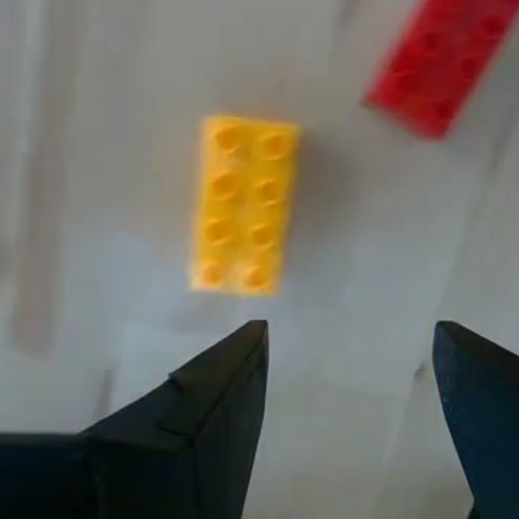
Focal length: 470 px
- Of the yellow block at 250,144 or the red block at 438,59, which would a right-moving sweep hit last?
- the red block
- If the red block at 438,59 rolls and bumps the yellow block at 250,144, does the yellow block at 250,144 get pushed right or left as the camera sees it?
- left
